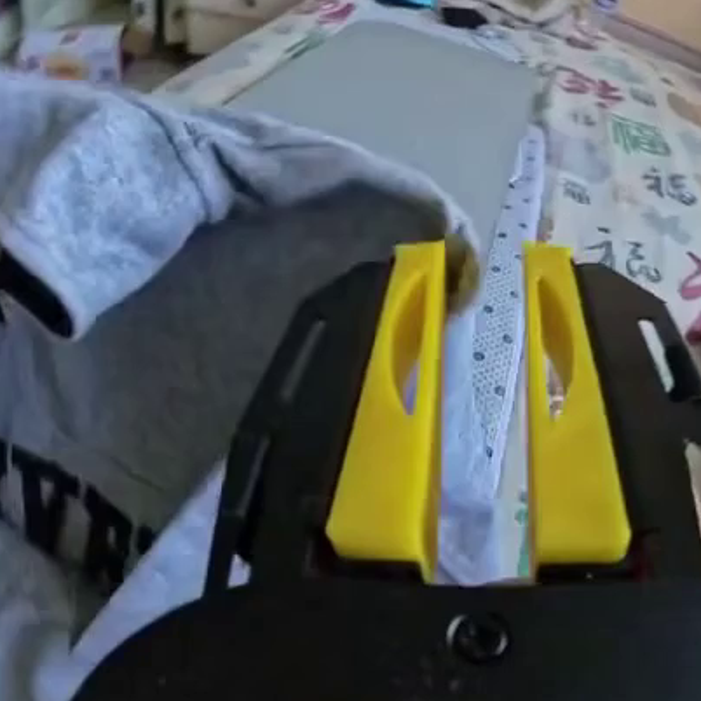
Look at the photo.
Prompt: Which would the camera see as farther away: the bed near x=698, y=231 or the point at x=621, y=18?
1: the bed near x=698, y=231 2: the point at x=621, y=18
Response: 2

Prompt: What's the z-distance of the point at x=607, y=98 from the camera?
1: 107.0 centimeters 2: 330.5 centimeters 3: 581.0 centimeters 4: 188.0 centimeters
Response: 1

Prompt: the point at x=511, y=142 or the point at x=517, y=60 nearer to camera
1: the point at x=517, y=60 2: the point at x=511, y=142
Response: 2

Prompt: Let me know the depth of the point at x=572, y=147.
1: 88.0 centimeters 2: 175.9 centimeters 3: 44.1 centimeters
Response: 1

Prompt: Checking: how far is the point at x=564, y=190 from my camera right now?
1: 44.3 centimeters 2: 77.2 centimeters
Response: 2

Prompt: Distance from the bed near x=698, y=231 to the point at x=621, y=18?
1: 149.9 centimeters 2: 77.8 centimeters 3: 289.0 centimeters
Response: 1

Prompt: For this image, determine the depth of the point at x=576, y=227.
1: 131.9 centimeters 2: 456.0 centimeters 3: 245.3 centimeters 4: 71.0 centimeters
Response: 4

